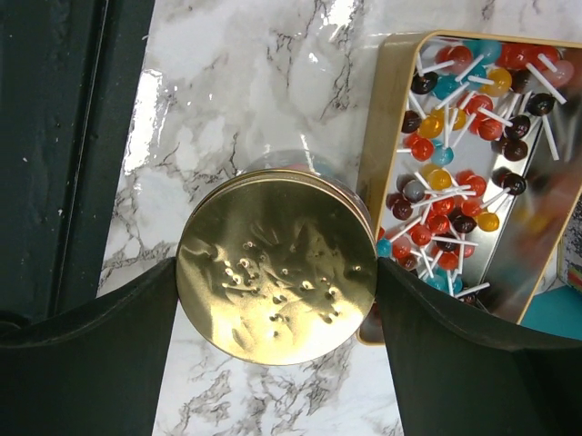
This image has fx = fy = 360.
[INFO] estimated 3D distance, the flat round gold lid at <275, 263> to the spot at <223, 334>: 1.5 inches.
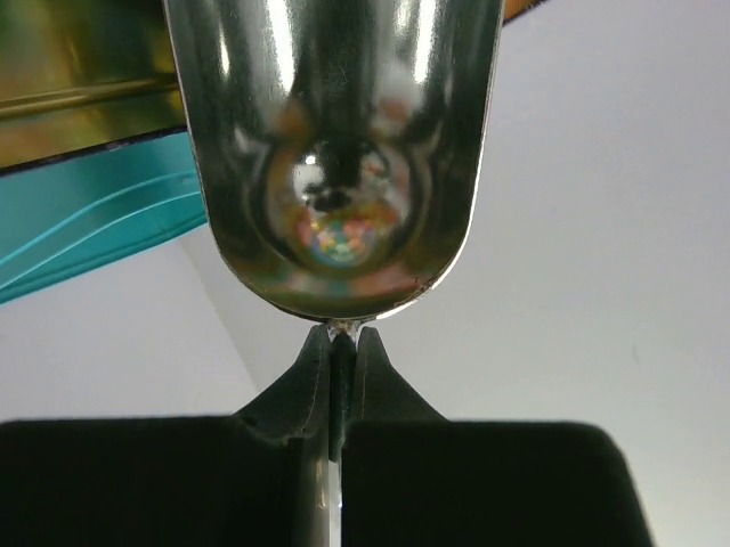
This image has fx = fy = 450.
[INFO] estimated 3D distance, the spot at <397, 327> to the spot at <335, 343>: 15.6 inches.
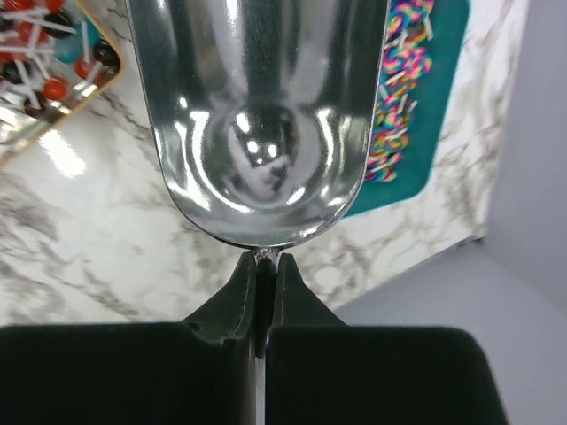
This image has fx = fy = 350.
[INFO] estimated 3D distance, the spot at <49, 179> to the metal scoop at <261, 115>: 9.6 inches.
